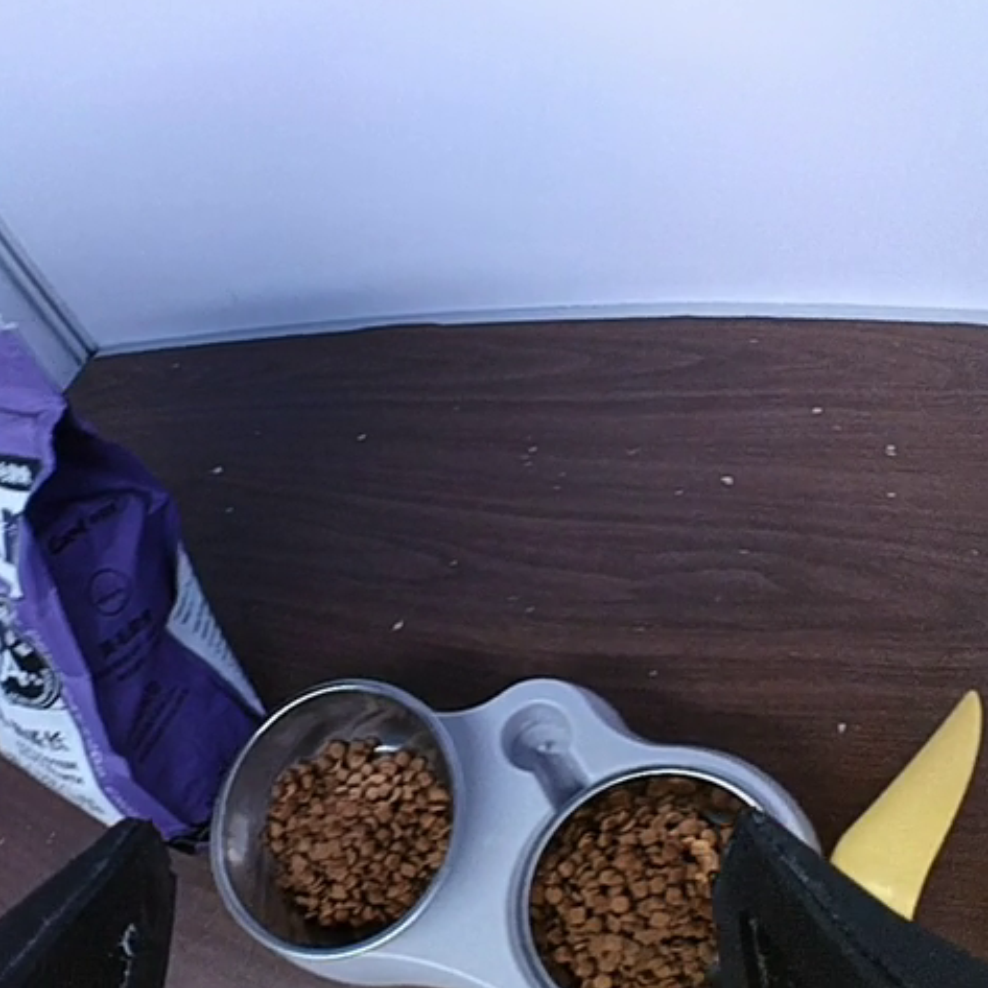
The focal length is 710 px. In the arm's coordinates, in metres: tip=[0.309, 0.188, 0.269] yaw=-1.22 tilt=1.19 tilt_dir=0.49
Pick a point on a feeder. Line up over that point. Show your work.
Feeder: pixel (535, 750)
Going straight down, the gripper lands at: (612, 955)
Gap right in the picture ≈ -0.025 m
Gap up in the picture ≈ 0.101 m
Picture right, in the arm's axes = (cos(yaw), sin(yaw)) = (cos(-1.22), sin(-1.22)) = (0.344, -0.939)
Picture up, in the arm's axes = (-sin(yaw), cos(yaw)) = (0.939, 0.344)
Move = gap right * picture right + gap up * picture up = -0.025 * (0.344, -0.939) + 0.101 * (0.939, 0.344) = (0.086, 0.058) m
Target = tip + move = (0.309, 0.188) + (0.086, 0.058) = (0.395, 0.246) m
Distance to move = sqrt(0.086^2 + 0.058^2) = 0.104 m
Lined up to begin with (within 0.02 m)? 0.104 >= 0.02, so no
